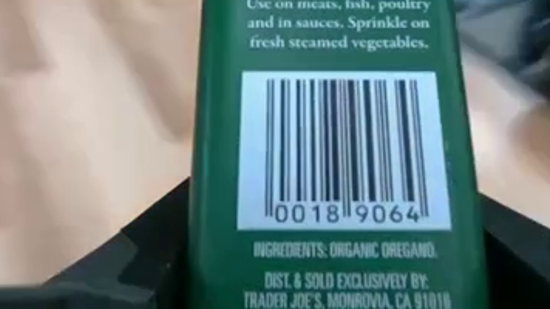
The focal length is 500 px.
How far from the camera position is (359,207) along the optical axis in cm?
6.9

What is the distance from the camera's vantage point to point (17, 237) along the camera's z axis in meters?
0.246

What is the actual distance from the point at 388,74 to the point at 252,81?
2.1 centimetres

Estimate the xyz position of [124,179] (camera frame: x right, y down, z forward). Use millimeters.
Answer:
(-81, 13, 274)

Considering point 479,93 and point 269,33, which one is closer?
point 269,33

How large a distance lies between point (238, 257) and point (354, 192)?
0.059 feet

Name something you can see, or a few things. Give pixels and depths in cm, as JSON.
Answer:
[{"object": "jar", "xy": [320, 139], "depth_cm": 7.2}]

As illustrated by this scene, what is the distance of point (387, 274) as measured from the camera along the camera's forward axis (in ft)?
0.221

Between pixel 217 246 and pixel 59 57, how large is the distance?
330mm

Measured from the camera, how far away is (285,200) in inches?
2.76

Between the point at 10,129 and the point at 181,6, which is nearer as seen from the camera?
the point at 10,129

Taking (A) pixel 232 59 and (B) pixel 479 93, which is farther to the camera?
(B) pixel 479 93

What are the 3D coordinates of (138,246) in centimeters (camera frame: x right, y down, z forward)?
(-2.0, 1.3, 7.3)

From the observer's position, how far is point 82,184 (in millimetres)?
270

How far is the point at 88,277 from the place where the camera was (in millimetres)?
65

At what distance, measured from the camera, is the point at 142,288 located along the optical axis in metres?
0.063

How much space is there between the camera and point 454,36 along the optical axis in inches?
3.11
